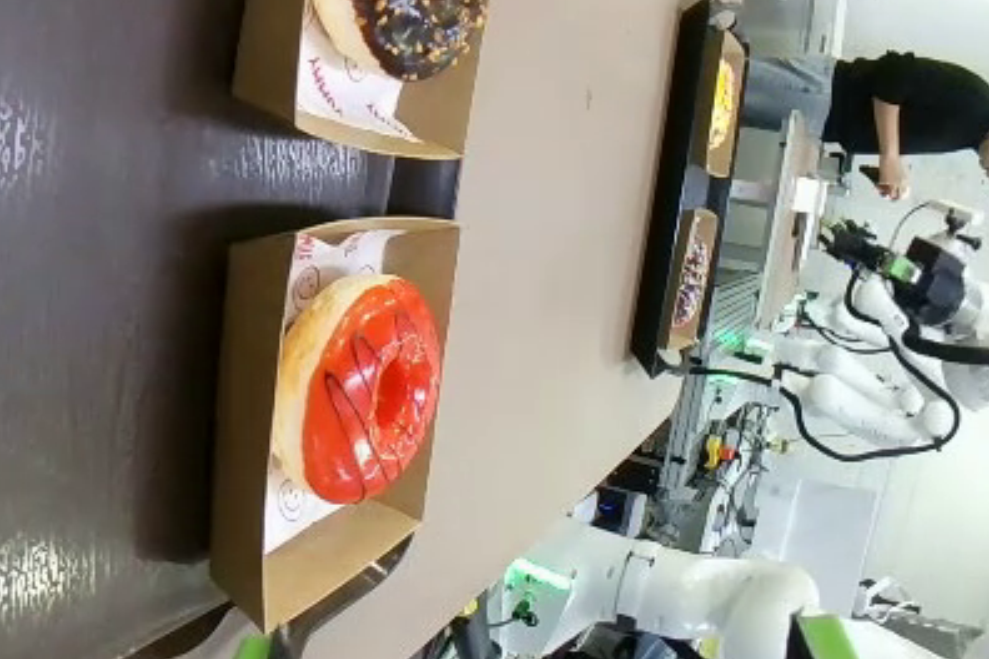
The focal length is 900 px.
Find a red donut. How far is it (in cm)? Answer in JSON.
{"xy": [358, 363], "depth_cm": 32.8}
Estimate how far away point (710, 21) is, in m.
0.813
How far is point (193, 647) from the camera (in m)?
0.317
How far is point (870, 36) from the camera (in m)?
4.229
